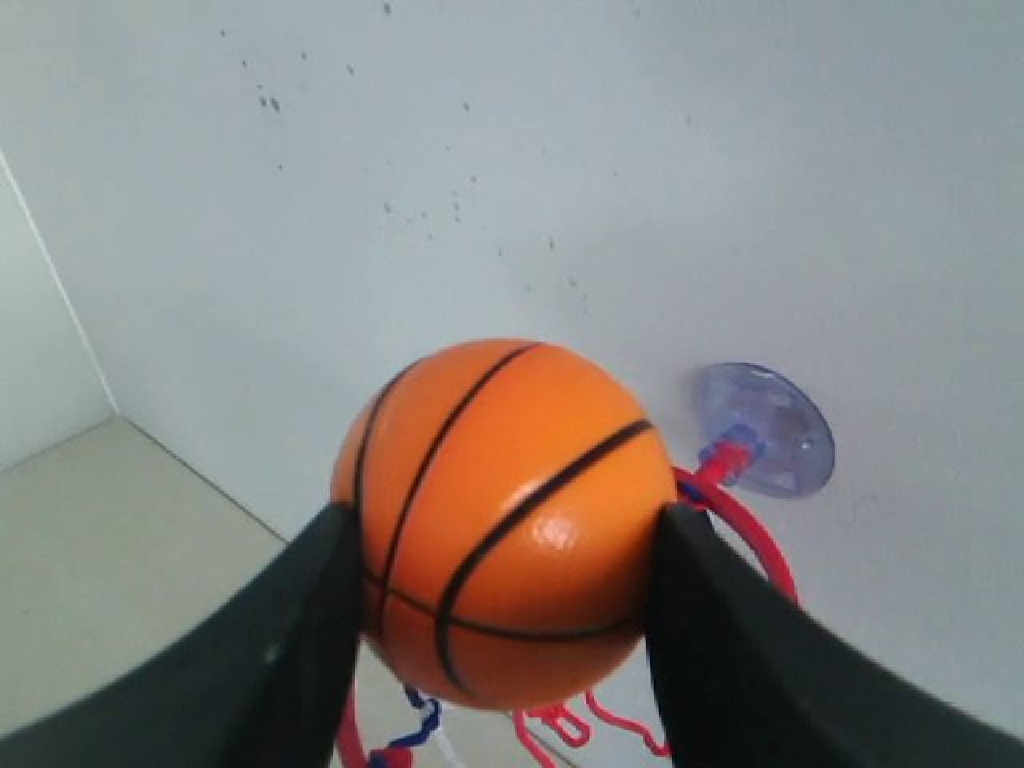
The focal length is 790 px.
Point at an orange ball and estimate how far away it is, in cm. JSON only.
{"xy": [506, 472], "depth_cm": 10.3}
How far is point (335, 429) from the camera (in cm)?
41.3
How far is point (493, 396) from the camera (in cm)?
10.9
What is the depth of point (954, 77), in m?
0.141
